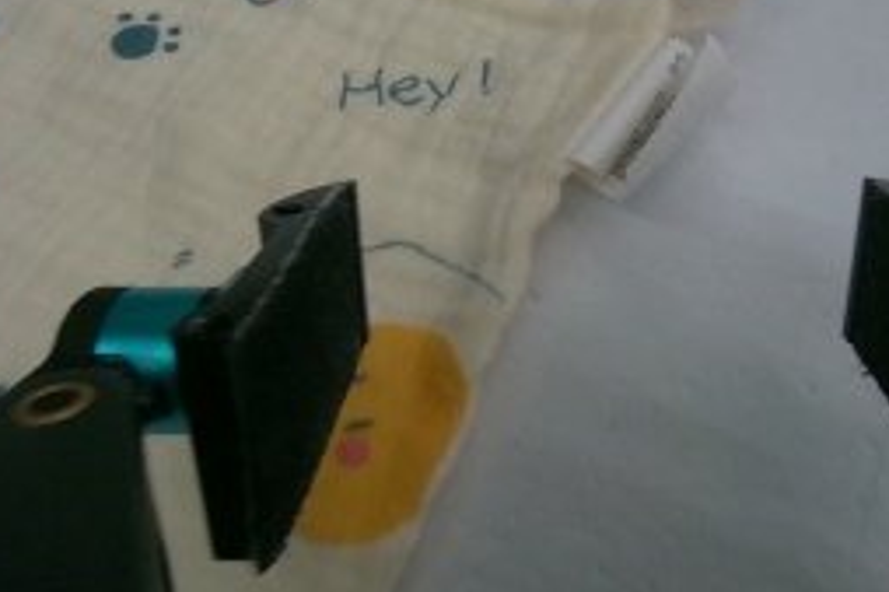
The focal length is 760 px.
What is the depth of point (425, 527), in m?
0.115
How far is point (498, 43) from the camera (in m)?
0.160
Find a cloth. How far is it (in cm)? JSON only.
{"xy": [99, 64], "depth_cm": 16.8}
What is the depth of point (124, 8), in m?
0.176
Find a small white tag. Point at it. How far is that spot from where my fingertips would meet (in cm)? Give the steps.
Where the fingertips would meet: at (588, 246), depth ≈ 11.2 cm
Small white tag: at (680, 85), depth ≈ 14.3 cm
Ahead = object depth − fingertip depth = 14.3 − 11.2 = 3.1 cm
Right of the fingertips ≈ 2.0 cm
Down from the fingertips ≈ -2.8 cm
Total distance = √(ahead² + right² + down²) = √(3.1² + 2.0² + (-2.8)²) = 4.6 cm
